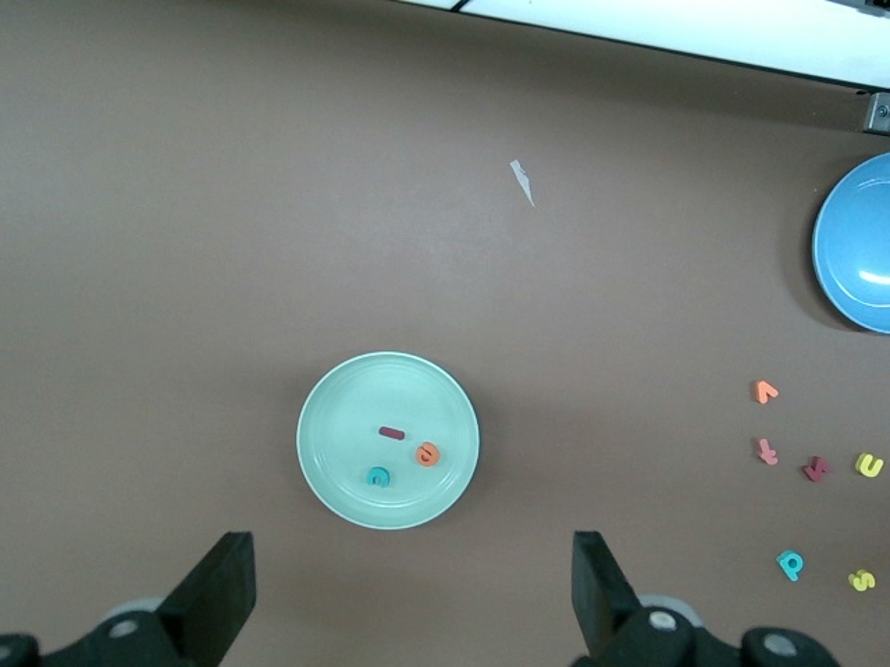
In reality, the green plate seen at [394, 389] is 7.8 inches wide.
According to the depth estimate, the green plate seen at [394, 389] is 23.6 inches from the camera.
